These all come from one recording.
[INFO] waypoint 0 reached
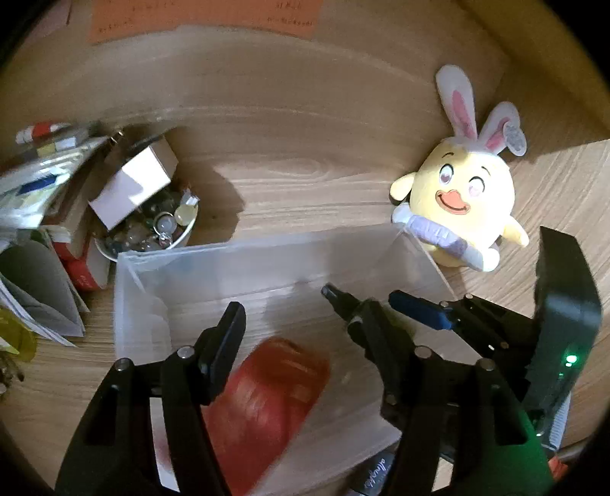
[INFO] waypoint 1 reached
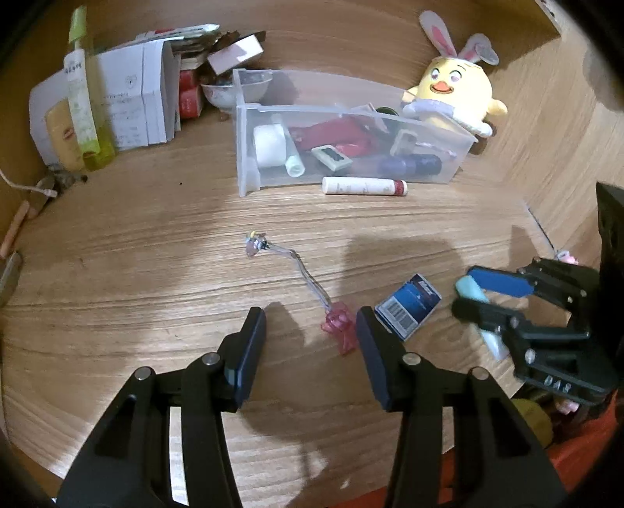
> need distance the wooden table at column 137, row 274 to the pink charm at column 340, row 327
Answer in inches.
~5.5in
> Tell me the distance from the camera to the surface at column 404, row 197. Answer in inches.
~8.9in
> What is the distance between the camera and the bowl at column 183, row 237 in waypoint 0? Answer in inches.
~7.0in
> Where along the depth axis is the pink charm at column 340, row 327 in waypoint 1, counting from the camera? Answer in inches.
~5.2in
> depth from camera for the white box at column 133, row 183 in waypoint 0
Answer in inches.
~5.4in
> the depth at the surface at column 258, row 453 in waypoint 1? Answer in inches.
~3.3in
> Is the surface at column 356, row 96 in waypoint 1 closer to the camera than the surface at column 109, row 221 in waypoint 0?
no
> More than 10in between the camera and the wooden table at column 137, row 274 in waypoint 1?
no
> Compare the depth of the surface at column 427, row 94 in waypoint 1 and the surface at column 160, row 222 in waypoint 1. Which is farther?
the surface at column 427, row 94 in waypoint 1
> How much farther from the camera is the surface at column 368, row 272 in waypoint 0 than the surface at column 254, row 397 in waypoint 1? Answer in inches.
6.7in
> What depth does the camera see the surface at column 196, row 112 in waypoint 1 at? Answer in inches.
~10.1in
